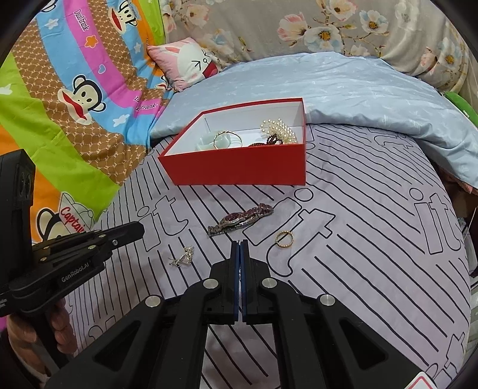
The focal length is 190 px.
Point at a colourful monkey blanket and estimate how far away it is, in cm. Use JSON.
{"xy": [88, 145], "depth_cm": 38.4}
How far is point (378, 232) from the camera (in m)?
0.16
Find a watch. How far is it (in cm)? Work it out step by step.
Position in the image: (236, 220)
Edges: (207, 230), (273, 208)
Apparent span = sqrt((273 - 207)^2 + (230 - 208)^2) = 70 px
Physical span ≈ 8.6 cm
Distance = focal length * physical span / apparent span = 190 * 8.6 / 70 = 23.3 cm
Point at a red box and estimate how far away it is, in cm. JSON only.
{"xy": [279, 164], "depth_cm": 22.7}
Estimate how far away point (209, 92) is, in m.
0.59
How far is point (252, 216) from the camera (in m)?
0.23
